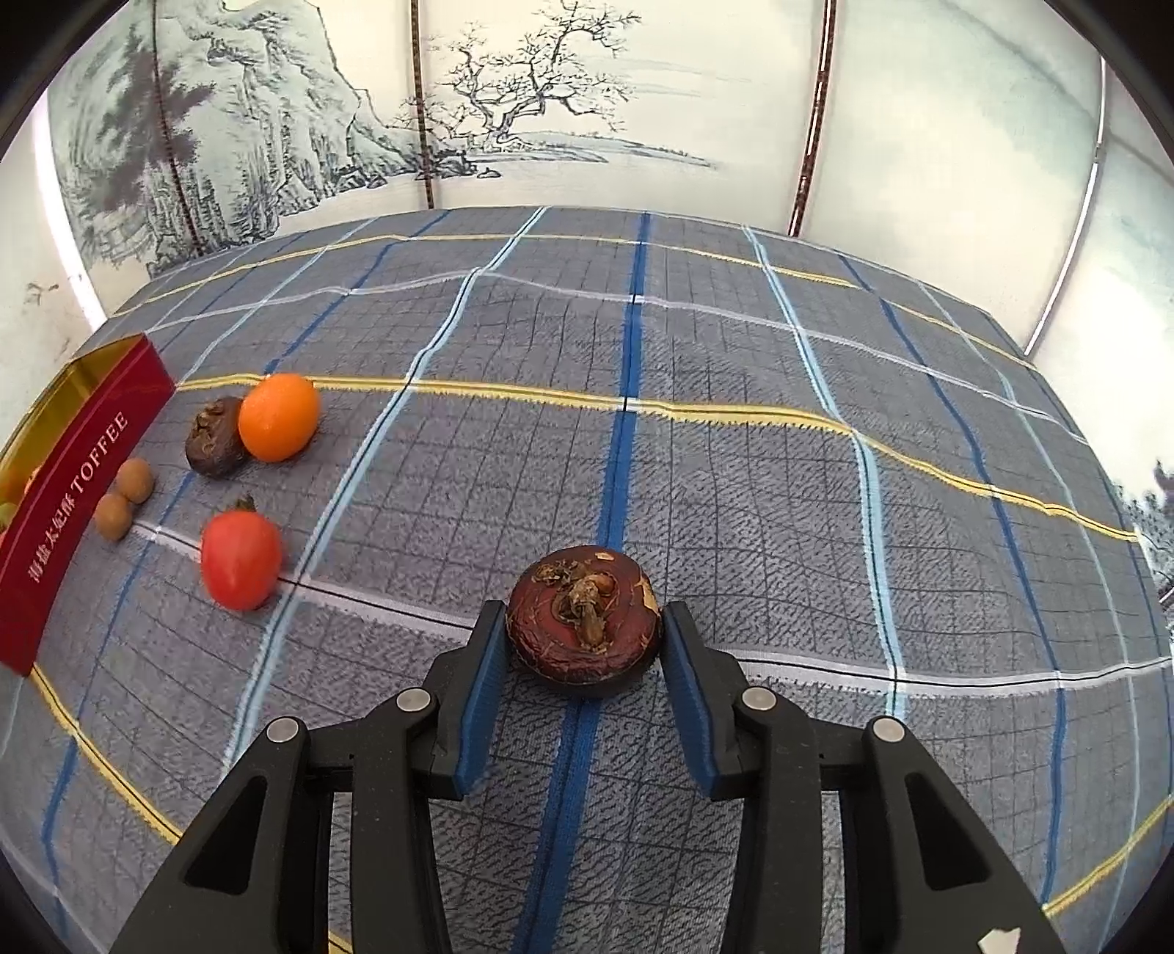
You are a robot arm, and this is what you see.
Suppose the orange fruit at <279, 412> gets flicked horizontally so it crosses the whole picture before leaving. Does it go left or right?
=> Right.
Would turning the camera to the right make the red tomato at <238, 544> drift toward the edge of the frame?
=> Yes.
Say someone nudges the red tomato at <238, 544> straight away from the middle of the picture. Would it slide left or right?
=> Left.
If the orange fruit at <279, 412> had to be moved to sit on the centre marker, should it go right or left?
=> Right.
